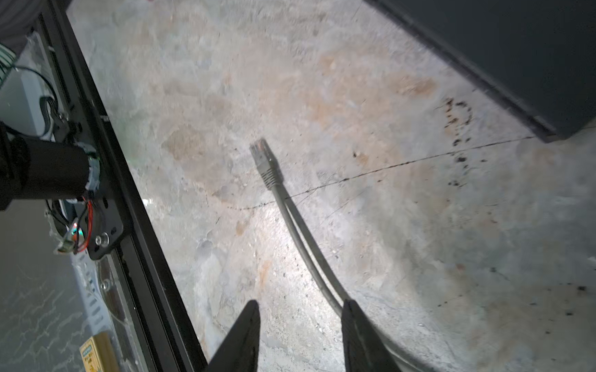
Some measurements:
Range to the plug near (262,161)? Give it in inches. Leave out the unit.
8
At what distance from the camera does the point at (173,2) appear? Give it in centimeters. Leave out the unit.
27
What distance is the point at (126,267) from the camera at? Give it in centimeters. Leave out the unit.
27
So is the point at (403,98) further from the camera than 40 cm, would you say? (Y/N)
N.
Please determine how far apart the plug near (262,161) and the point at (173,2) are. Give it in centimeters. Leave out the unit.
22
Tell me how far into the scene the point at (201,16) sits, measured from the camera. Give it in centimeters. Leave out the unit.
25
